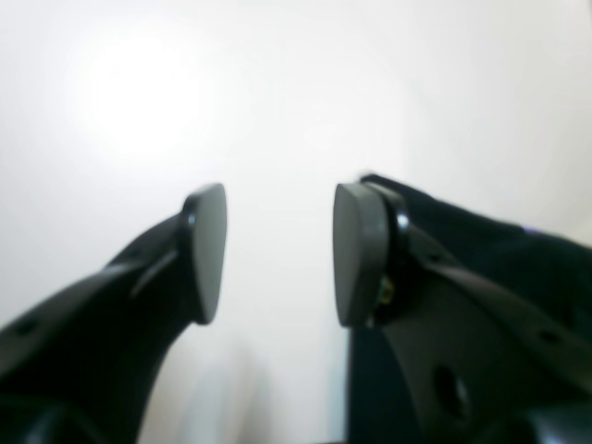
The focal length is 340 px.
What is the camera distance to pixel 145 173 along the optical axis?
0.213 m

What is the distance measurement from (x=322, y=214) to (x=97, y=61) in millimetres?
188

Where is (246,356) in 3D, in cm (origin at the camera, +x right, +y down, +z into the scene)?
(-3.4, 9.1, 22.6)

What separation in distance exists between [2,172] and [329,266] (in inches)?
8.57

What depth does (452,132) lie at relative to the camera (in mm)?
358

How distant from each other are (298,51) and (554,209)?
370 millimetres

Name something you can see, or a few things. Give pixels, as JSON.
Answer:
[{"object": "T-shirt", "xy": [530, 260]}]

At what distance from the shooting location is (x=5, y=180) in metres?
0.180

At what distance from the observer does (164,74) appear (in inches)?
9.00

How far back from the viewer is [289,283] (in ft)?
0.815

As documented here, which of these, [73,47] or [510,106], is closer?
[73,47]

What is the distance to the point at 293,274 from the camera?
25.1 centimetres

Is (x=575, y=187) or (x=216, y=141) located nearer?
(x=216, y=141)

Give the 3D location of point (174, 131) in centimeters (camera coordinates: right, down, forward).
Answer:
(-8.3, -6.1, 22.6)

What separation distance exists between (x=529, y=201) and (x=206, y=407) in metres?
0.410

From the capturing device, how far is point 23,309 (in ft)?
0.572

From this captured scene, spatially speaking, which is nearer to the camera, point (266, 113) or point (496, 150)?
point (266, 113)

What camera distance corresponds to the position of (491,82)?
401 millimetres
